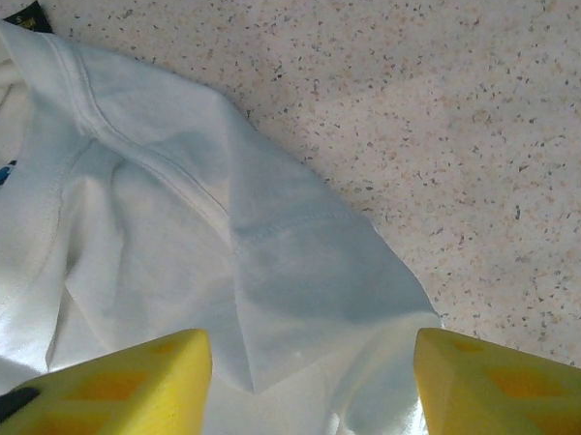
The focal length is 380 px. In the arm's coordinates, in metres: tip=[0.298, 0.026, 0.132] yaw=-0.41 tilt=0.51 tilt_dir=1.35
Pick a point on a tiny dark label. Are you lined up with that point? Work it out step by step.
Tiny dark label: at (27, 15)
Spot straight below the gripper: (329, 289)
Offset right in the picture ≈ -0.188 m
Offset up in the picture ≈ 0.161 m
Picture right, in the arm's axes = (cos(yaw), sin(yaw)) = (cos(-0.41), sin(-0.41)) = (0.917, -0.399)
Picture up, in the arm's axes = (-sin(yaw), cos(yaw)) = (0.399, 0.917)
Move = offset right * picture right + offset up * picture up = -0.188 * (0.917, -0.399) + 0.161 * (0.399, 0.917) = (-0.108, 0.223) m
Goal = tip + move = (0.298, 0.026) + (-0.108, 0.223) = (0.190, 0.249) m
Length of the move = sqrt((-0.108)^2 + 0.223^2) = 0.248 m
Lined up (within 0.02 m)? 0.248 >= 0.02, so no
